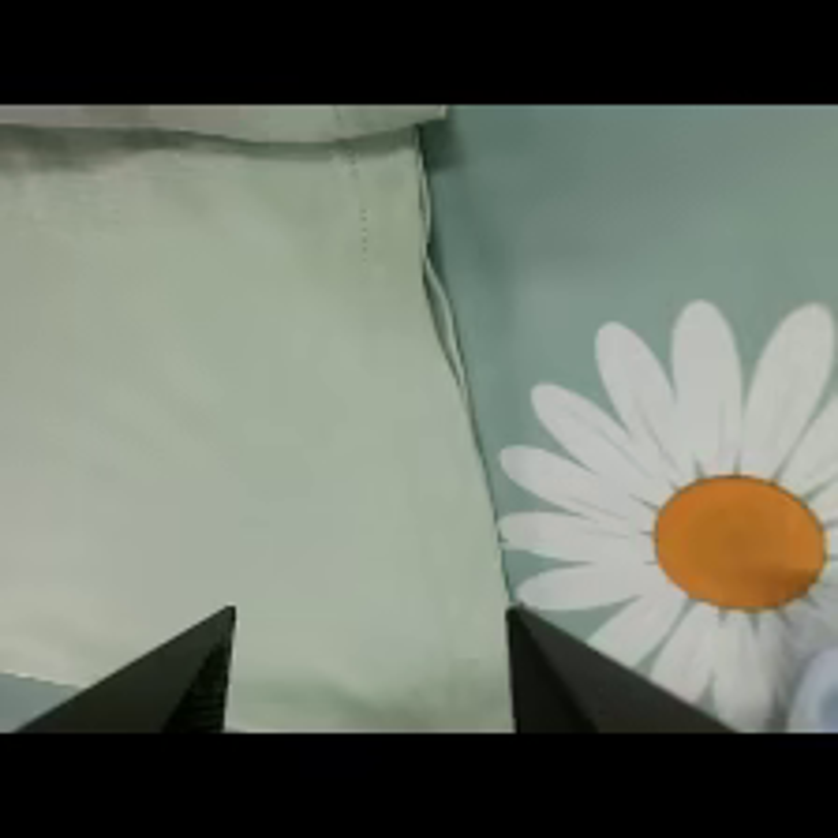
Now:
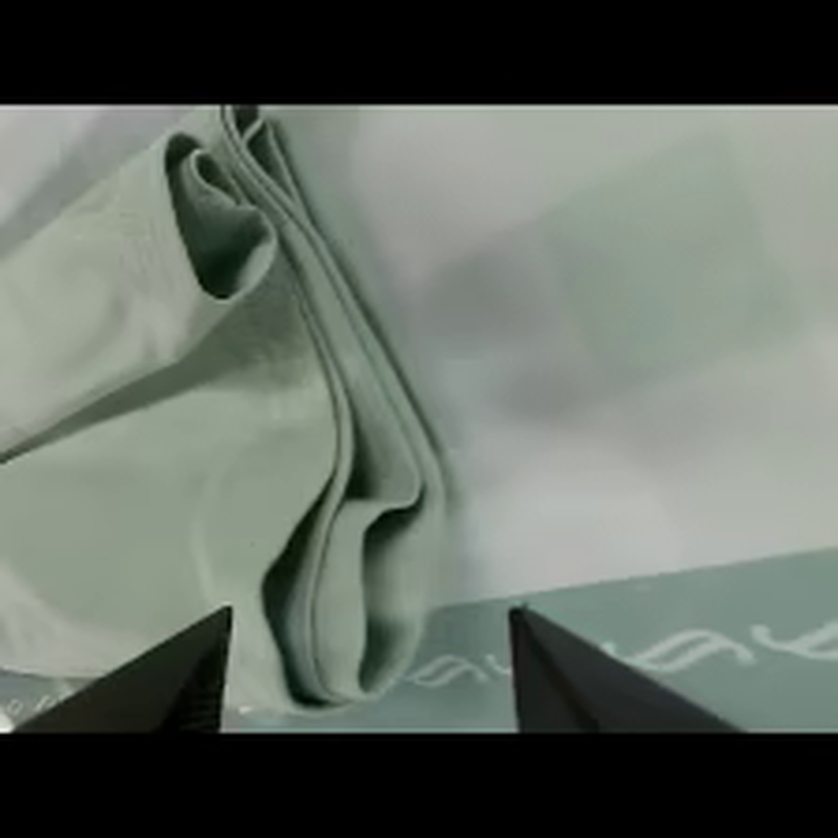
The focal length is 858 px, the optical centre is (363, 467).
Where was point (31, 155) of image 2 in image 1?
out of view
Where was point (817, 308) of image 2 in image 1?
out of view
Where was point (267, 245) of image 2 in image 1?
out of view
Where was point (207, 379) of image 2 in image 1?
out of view
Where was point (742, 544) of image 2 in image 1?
out of view
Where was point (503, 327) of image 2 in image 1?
out of view
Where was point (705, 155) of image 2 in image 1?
out of view
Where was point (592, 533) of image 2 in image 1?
out of view
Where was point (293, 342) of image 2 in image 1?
out of view
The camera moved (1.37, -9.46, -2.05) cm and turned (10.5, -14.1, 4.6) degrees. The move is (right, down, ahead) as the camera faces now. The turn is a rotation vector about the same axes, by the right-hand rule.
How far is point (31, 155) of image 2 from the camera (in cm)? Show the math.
Match in image 1: out of view, so can't triangulate
Depth ≈ 26.0 cm
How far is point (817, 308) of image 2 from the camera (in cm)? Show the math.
Match in image 1: out of view, so can't triangulate
Depth ≈ 15.5 cm
